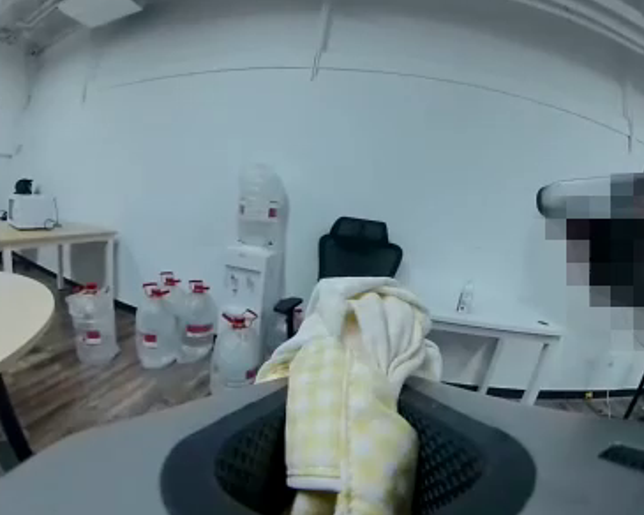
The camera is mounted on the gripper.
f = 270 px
Distance of the surface at column 431, row 4 from the lens? Use a full sentence.
Seen from the camera, the surface at column 431, row 4 lies at a depth of 1.57 m.
Between the surface at column 431, row 4 and the surface at column 427, row 41, what's the distance? Use a full sentence.
distance from the surface at column 431, row 4 to the surface at column 427, row 41 is roughly 0.43 m
Please report the distance between the lens and the surface at column 189, row 216. Use a full sentence.
Along the camera's viewing axis, the surface at column 189, row 216 is 2.20 m out.
I'm trying to tell which is farther from the camera, the surface at column 262, row 80 or the surface at column 454, row 134. Use a full sentence.
When the surface at column 262, row 80 and the surface at column 454, row 134 are compared by camera distance, the farther is the surface at column 262, row 80.
